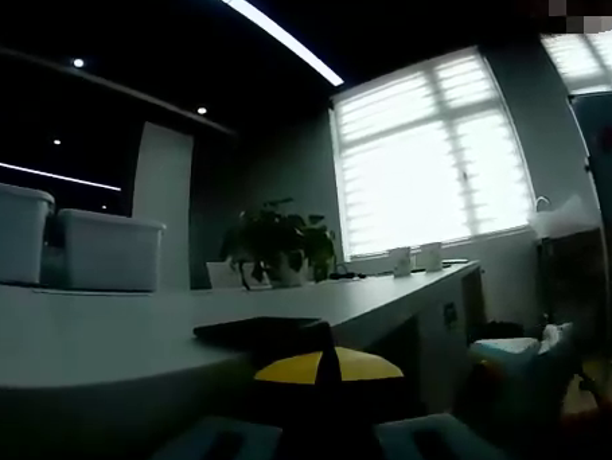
[request] camera distance: the spot at x=542, y=234 less than the spot at x=88, y=215? Write 1 for yes and 0 for no.
[reply] 0
[request] So which is further, the spot at x=433, y=94 or the spot at x=398, y=253?
[reply] The more distant is the spot at x=433, y=94.
[request] Distance from the spot at x=542, y=234 to the spot at x=213, y=281? In metres, please.
[reply] Around 2.01 meters.
[request] Measure the straight-line distance from the spot at x=88, y=215 to the spot at x=398, y=253. In metres, please.
[reply] About 0.97 meters, straight-line.
[request] The spot at x=480, y=152 to the spot at x=433, y=94, how far? In metres, please.
[reply] Approximately 0.73 meters.
[request] Compare the depth of the spot at x=480, y=152 and the spot at x=170, y=128. Which is farther?
[reply] The more distant is the spot at x=170, y=128.
[request] Given 0.66 meters, is the spot at x=213, y=281 nearer the camera than that? Write 1 for yes and 0 for no.
[reply] 0
